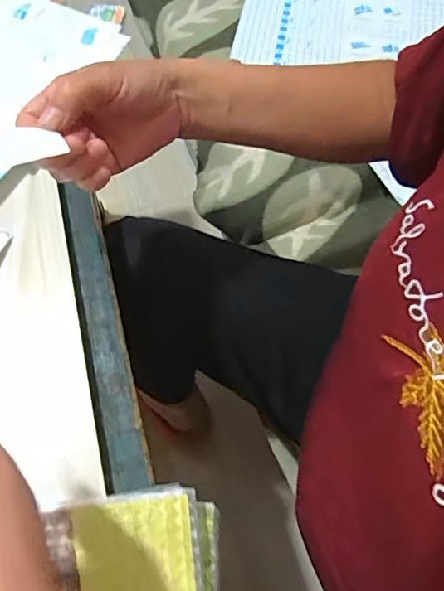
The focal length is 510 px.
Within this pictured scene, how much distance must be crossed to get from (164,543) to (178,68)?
0.959 ft

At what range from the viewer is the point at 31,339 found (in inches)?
14.59

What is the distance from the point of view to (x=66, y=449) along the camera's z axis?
333mm

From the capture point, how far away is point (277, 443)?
2.066 feet

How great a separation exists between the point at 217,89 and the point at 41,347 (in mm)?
224

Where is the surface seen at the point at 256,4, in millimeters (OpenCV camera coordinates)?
(53, -448, 724)

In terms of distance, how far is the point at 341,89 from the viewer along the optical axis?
375 millimetres

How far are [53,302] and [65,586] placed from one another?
0.578 feet

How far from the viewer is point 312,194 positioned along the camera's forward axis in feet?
2.07

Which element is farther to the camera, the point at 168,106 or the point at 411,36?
the point at 411,36

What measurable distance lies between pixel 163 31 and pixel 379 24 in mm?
327

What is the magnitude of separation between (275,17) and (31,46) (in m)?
0.41

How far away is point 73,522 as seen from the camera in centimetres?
29.2

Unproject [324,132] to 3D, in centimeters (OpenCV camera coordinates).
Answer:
(7.8, -12.8, 38.2)

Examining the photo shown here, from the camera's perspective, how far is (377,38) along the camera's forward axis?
704 mm

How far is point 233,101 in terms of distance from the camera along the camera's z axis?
1.153 feet

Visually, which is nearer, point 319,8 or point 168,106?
point 168,106

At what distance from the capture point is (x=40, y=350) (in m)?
0.37

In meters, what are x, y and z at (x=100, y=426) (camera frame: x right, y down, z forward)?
(-0.081, 0.084, 0.348)

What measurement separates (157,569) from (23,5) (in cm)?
50.3
